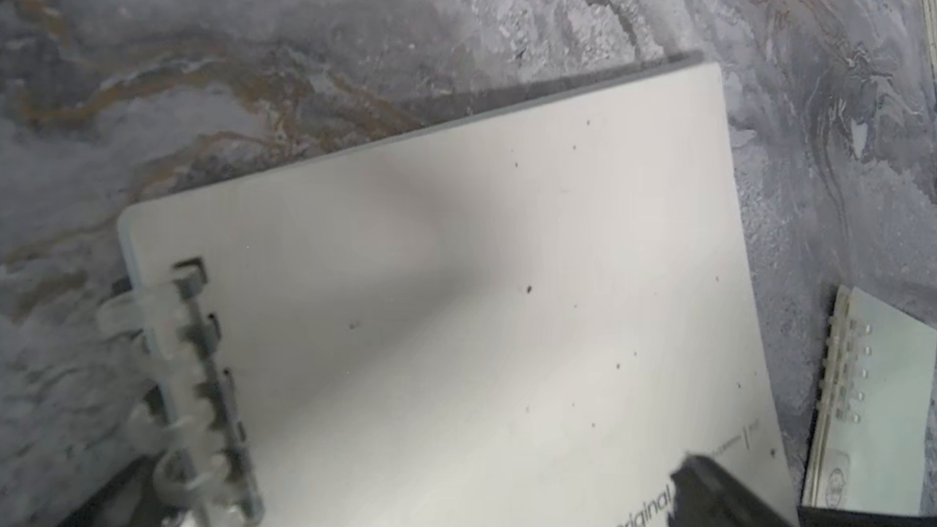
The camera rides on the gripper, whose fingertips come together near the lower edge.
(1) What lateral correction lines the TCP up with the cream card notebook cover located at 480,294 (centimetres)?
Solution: right 1.4 centimetres
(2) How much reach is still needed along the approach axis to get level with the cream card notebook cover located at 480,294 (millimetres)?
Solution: roughly 47 millimetres
